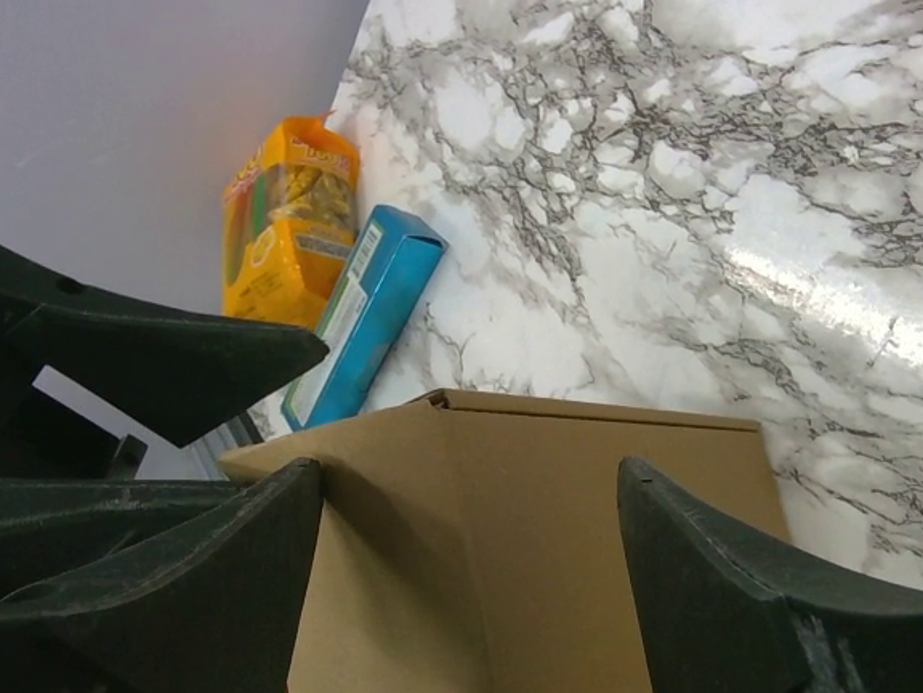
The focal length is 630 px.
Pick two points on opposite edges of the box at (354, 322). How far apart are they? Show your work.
Actual span ≈ 5.5 cm
Endpoints: (327, 308), (392, 342)
Span in the image = √((392 − 327)² + (342 − 308)²) = 73 px
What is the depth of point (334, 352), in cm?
46.1
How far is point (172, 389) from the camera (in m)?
0.210
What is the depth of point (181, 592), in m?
0.082
